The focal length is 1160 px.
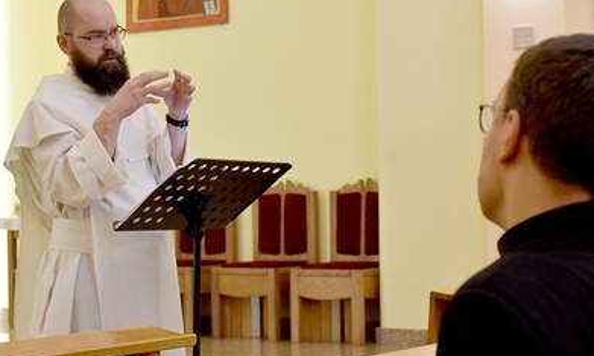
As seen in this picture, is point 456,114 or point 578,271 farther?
point 456,114

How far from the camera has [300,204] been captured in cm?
977

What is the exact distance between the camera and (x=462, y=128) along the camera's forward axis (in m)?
8.57

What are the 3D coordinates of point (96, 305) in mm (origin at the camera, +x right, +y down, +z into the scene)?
(-739, 468, 4298)

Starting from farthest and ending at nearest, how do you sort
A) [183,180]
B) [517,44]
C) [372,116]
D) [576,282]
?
[372,116]
[517,44]
[183,180]
[576,282]

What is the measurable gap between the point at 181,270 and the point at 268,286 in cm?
89

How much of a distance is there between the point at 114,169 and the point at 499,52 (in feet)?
15.8

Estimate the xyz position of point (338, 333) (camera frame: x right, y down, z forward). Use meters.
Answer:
(0.33, 1.24, 9.17)

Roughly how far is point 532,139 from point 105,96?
9.53 ft

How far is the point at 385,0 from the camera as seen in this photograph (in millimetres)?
8859

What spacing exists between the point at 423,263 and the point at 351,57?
2065 millimetres

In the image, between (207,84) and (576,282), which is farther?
(207,84)

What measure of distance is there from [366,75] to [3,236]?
13.5 feet

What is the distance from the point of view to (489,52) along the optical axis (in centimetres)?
831

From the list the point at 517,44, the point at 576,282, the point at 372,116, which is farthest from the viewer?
the point at 372,116

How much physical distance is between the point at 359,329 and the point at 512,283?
743cm

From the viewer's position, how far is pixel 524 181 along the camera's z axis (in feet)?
5.75

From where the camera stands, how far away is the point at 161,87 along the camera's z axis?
4.06 m

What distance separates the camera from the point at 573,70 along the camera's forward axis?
1.69 meters

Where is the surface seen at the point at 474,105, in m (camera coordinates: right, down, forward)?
(1.31, -0.53, 8.50)

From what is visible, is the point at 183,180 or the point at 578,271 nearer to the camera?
the point at 578,271

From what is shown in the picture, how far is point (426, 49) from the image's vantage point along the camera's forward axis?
8705 millimetres

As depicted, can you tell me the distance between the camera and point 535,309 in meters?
1.57
